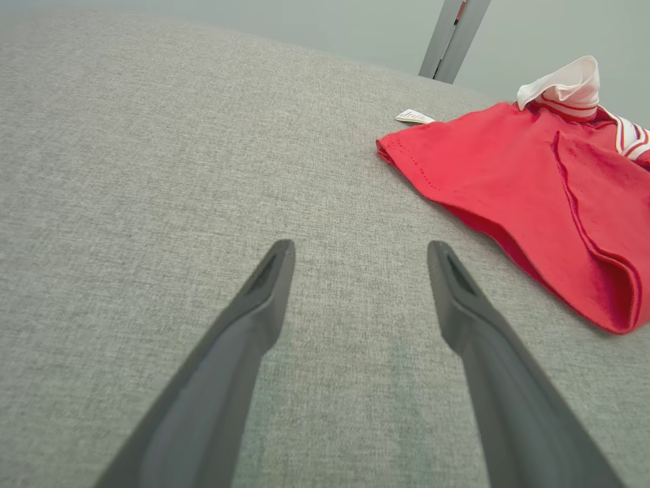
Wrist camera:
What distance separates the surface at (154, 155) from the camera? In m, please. 0.181 m.
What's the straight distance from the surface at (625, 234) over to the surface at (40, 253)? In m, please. 0.317 m.
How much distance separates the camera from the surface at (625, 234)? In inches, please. 7.7 in.
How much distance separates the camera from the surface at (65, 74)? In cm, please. 21.9 cm.
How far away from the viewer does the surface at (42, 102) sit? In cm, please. 19.7 cm.
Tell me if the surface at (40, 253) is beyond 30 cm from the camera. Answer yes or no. No.
